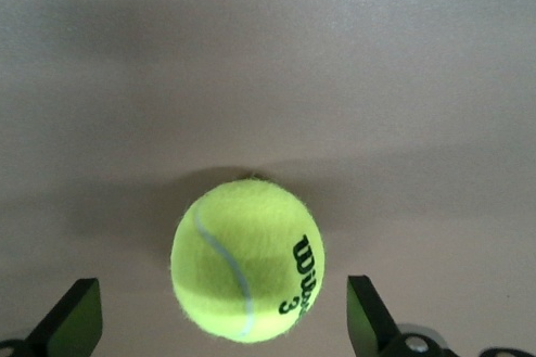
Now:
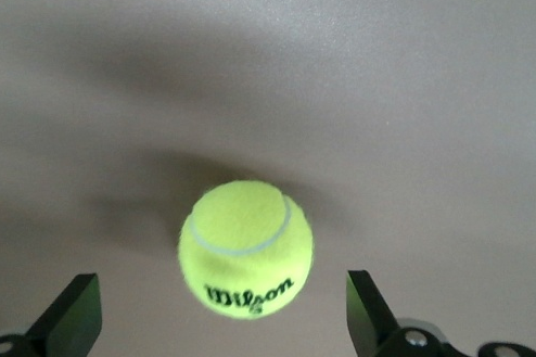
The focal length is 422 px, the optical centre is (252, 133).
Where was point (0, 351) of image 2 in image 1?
on the gripper
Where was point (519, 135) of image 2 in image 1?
out of view
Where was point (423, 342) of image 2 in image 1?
on the gripper
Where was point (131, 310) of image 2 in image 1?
out of view
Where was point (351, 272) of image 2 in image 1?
on the gripper
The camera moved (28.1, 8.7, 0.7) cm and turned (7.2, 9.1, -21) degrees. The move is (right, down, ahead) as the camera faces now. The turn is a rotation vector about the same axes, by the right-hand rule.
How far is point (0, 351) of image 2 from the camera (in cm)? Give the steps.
In image 1: it moves with the camera, so can't triangulate
Depth ≈ 10.4 cm
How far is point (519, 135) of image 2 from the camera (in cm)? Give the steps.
In image 1: out of view, so can't triangulate
Depth ≈ 23.9 cm
